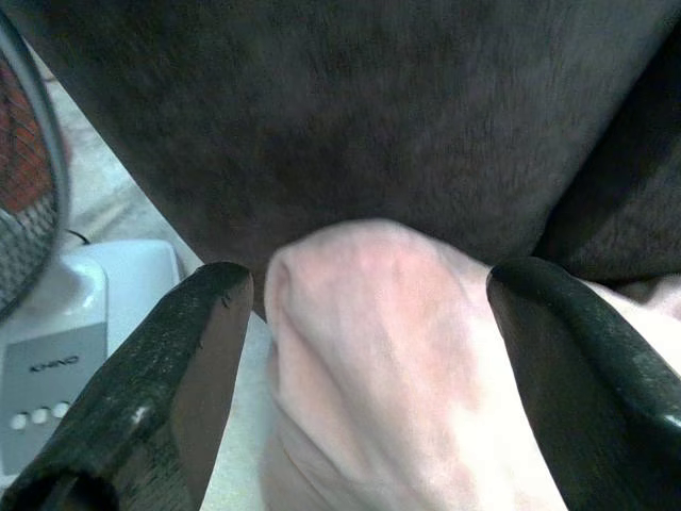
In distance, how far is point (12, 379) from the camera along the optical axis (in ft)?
1.370

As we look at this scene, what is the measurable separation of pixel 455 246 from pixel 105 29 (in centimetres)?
18.3

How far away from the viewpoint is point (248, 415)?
0.436 meters

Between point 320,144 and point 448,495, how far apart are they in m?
0.150

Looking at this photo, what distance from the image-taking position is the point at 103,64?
14.3 cm

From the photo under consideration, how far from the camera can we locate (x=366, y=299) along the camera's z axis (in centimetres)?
18.1

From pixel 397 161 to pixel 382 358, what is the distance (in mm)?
82

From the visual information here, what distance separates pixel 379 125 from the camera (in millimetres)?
165

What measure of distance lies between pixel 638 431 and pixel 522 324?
0.106 feet

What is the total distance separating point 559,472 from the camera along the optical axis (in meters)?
0.073

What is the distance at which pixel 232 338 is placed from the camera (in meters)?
0.084

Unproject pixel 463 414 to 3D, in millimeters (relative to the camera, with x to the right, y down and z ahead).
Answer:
(47, 65, 168)

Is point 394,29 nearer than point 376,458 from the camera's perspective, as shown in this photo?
Yes

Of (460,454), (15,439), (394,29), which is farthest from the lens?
(15,439)

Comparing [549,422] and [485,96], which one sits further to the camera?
[485,96]

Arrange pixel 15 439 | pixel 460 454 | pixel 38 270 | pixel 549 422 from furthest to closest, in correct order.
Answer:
1. pixel 15 439
2. pixel 38 270
3. pixel 460 454
4. pixel 549 422

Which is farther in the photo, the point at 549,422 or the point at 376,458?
the point at 376,458

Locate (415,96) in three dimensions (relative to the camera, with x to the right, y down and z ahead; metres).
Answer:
(0.026, -0.055, 0.154)

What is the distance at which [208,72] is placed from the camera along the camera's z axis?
0.476ft

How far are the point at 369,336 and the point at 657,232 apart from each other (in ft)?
0.488

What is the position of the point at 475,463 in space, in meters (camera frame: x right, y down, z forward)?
(0.051, 0.084, 0.167)

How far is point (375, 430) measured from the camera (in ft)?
0.592

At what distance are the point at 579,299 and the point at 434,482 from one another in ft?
0.428
